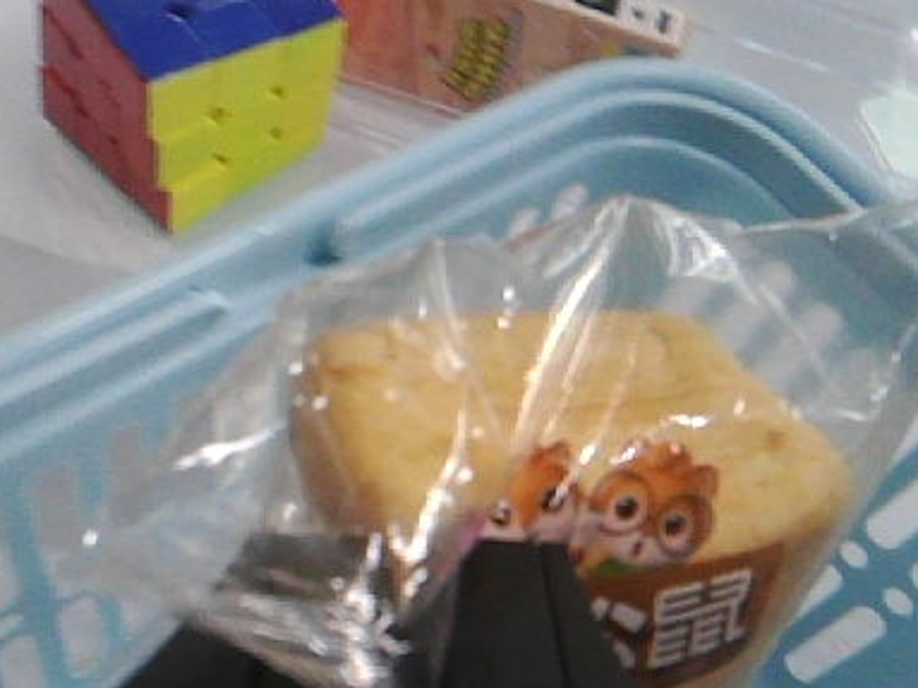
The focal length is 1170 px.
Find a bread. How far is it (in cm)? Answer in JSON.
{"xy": [480, 420], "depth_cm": 12.3}
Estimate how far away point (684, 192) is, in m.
0.356
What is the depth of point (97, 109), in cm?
47.7
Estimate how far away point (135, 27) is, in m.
0.441
